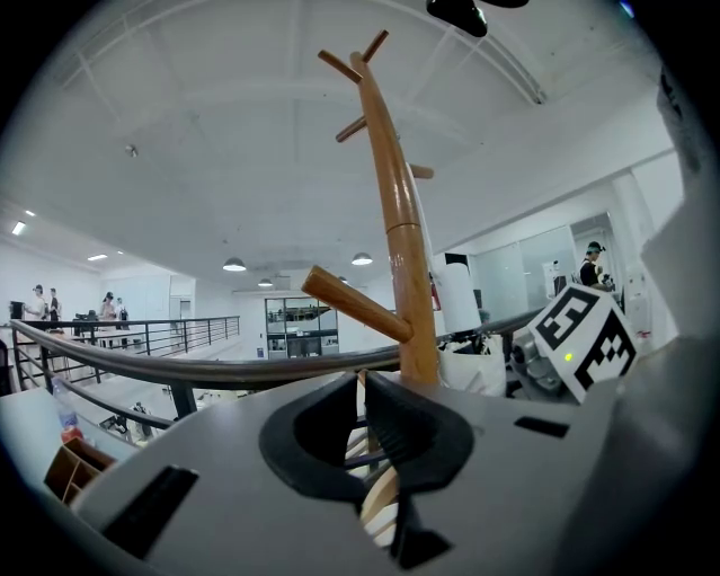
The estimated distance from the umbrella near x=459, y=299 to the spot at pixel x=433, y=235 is 4.24 m.
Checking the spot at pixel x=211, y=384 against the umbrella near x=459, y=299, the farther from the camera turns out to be the spot at pixel x=211, y=384.
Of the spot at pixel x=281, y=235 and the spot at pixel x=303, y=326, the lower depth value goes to the spot at pixel x=281, y=235.
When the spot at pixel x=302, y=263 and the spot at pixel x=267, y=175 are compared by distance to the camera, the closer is the spot at pixel x=267, y=175.
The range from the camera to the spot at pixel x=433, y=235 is 3.81 m.
